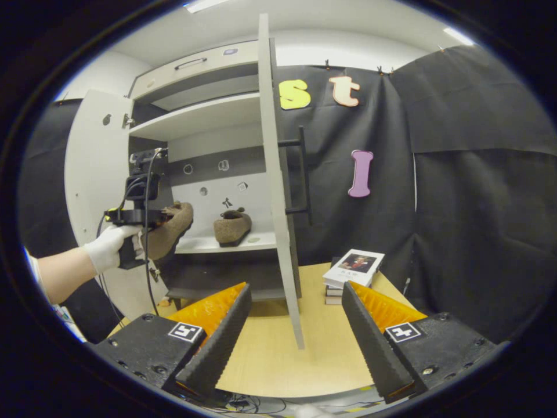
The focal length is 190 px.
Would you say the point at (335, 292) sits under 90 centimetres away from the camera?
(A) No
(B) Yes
(B)
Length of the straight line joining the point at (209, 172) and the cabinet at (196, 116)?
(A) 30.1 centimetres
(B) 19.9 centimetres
(A)
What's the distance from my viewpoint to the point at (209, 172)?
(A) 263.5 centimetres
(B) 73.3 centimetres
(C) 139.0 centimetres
(B)
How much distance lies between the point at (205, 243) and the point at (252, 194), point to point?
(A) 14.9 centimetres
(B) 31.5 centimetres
(B)
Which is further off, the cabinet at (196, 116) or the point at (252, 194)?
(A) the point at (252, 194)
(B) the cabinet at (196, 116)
(A)
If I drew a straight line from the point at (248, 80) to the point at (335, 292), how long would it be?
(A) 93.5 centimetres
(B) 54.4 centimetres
(A)
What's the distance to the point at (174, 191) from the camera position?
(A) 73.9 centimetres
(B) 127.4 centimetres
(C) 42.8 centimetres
(A)
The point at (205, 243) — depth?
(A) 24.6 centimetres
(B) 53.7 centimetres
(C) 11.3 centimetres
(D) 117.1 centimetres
(B)
